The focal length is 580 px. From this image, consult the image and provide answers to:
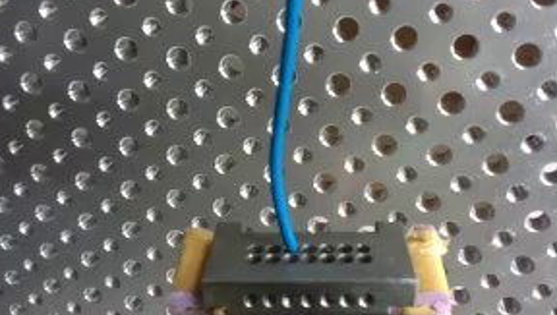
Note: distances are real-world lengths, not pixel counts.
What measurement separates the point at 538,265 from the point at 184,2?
6.52 inches

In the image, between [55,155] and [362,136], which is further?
[55,155]

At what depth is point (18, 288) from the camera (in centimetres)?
28.4

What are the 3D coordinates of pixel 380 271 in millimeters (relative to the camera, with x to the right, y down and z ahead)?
(20, 22, 112)

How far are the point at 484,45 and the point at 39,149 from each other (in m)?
0.18

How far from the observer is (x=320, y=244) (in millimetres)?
120

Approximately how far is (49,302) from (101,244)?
49 mm

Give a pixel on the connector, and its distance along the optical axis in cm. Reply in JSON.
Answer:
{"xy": [308, 267], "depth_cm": 11.4}

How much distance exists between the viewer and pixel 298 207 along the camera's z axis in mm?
233

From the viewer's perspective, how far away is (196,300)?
118 millimetres

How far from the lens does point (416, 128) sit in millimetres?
211

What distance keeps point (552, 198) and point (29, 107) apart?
205mm

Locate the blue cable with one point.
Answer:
(285, 91)

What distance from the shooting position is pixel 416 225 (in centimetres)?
22.5

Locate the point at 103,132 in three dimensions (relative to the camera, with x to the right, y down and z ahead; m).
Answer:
(-0.070, -0.010, 0.237)

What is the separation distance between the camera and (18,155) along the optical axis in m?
0.25

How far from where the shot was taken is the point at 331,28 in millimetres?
201

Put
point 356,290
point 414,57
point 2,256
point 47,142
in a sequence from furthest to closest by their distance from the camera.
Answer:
point 2,256 > point 47,142 > point 414,57 > point 356,290

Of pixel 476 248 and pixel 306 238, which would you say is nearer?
pixel 306 238
